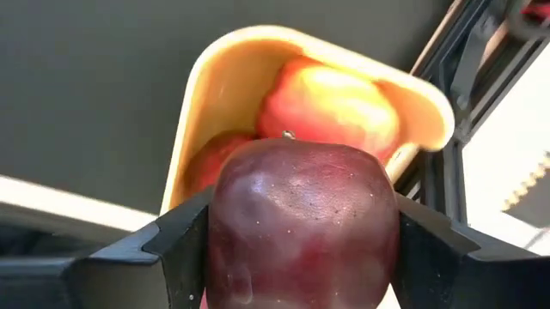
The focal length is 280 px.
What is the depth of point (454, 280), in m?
0.062
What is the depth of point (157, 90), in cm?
19.3
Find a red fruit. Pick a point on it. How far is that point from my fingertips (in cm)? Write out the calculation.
Where the fingertips would meet: pixel (301, 202), depth ≈ 10.9 cm
Red fruit: pixel (304, 214), depth ≈ 6.9 cm
Forward = object depth - fingertip depth = 6.9 - 10.9 = -4.0 cm
Right of the fingertips ≈ -0.3 cm
Down from the fingertips ≈ -0.4 cm
Total distance = sqrt(forward^2 + right^2 + down^2) = sqrt((-4.0)^2 + (-0.3)^2 + (-0.4)^2) = 4.0 cm
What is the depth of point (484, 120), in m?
0.236
